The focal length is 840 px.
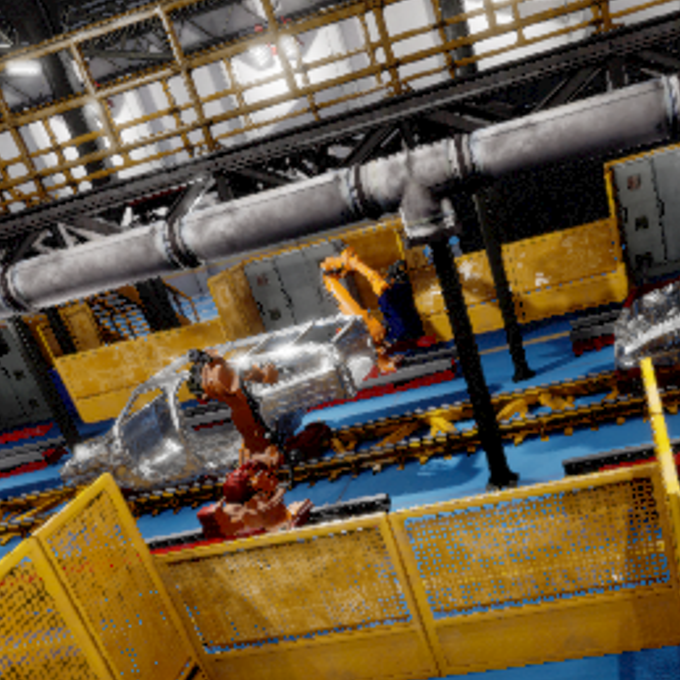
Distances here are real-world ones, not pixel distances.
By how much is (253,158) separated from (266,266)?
9.81 metres

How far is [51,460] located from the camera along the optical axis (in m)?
16.9

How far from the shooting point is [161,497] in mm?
12317

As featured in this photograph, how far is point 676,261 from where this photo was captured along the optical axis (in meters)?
16.7

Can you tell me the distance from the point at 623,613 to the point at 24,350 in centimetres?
1204

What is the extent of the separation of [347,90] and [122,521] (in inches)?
1090

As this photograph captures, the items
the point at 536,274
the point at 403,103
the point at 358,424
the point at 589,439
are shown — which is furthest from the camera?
the point at 536,274

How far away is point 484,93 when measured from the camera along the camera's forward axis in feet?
27.8

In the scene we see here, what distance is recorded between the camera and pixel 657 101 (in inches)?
299

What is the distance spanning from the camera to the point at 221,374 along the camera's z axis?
8.86 metres

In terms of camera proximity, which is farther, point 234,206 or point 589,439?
point 589,439

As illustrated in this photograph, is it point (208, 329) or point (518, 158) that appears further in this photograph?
point (208, 329)

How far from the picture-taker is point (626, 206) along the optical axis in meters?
16.7

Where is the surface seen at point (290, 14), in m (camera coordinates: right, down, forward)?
(-1.36, -10.60, 32.51)

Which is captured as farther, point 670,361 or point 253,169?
point 670,361

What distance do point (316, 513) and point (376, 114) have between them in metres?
4.25

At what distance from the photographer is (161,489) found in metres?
12.5

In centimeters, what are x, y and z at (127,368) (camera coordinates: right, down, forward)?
(-442, 81, 1911)

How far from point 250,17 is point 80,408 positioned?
60.1ft

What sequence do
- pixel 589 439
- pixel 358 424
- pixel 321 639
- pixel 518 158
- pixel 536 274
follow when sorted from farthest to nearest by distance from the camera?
1. pixel 536 274
2. pixel 358 424
3. pixel 589 439
4. pixel 518 158
5. pixel 321 639

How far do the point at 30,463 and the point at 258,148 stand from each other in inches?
397

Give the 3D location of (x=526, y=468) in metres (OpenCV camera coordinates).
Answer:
(2.23, 1.54, 9.77)

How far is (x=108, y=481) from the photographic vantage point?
652 centimetres
